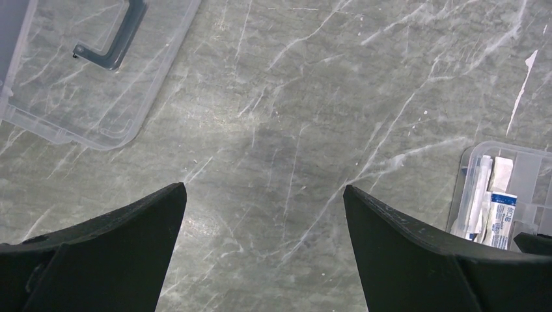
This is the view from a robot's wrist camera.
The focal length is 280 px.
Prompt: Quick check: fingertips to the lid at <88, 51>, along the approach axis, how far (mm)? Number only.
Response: 165

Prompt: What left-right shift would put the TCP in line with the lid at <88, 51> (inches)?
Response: 6.9 to the left

